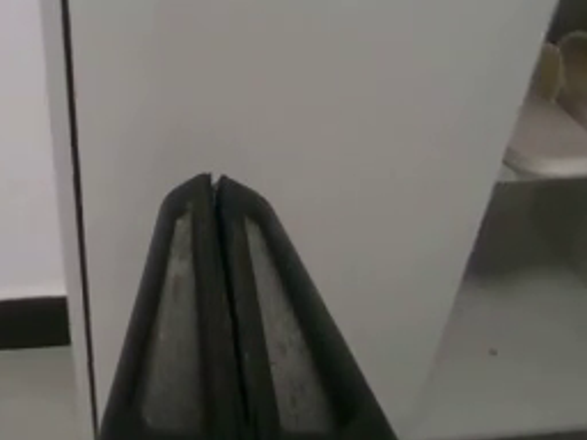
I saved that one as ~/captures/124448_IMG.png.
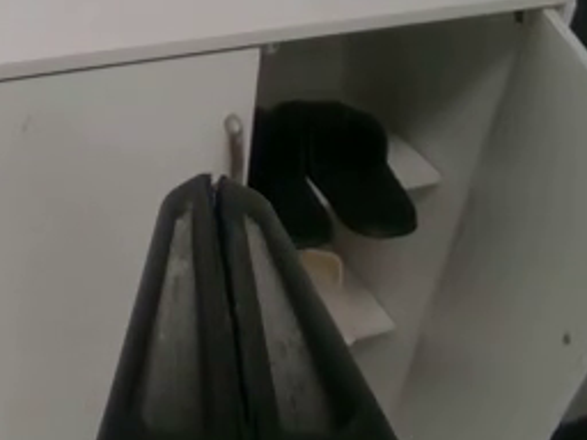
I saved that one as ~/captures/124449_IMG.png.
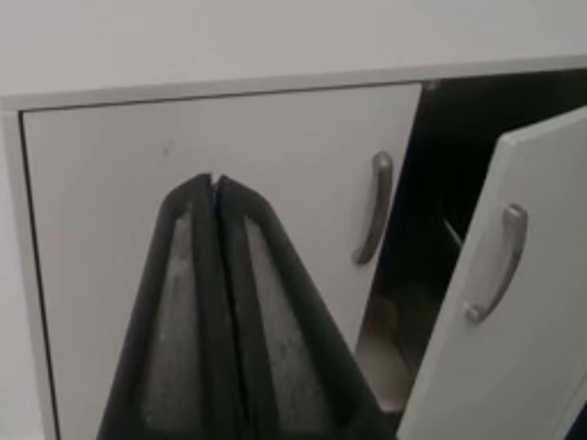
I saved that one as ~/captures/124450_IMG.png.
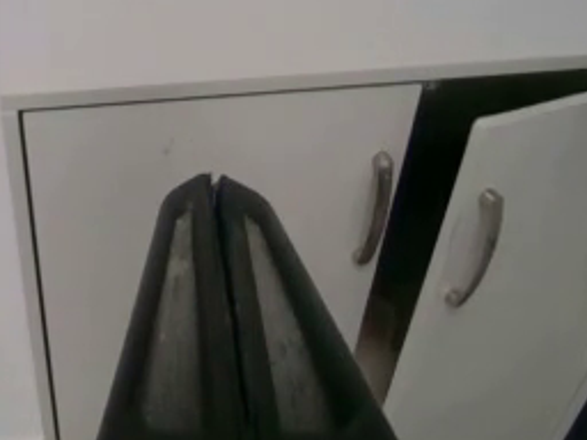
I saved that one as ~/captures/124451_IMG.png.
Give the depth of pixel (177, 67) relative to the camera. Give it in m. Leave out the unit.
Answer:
0.427
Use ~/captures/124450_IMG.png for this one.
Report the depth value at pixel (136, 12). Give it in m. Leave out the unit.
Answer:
0.486
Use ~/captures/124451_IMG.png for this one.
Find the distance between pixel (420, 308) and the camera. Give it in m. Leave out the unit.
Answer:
0.599
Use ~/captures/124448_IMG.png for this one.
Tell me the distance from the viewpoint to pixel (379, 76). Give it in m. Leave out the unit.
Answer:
0.400
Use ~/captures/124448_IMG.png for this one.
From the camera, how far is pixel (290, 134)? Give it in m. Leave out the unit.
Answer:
0.404
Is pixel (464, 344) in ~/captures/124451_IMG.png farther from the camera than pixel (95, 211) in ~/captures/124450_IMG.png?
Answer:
Yes
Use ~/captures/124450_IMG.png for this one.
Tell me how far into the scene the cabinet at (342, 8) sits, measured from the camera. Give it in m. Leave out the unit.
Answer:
0.532
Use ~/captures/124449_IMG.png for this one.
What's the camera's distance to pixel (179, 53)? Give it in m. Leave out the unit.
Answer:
0.474
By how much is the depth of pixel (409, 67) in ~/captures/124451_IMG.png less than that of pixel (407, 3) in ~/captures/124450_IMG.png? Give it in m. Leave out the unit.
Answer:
0.081
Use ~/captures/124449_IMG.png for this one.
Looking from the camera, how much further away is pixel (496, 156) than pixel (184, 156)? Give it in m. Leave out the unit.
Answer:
0.191
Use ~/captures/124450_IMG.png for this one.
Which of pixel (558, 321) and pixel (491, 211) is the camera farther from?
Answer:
pixel (558, 321)
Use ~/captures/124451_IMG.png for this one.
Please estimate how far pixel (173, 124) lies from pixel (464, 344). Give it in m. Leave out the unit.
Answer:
0.345
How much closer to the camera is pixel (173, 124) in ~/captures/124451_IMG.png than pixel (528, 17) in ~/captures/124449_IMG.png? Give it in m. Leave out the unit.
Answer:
0.209
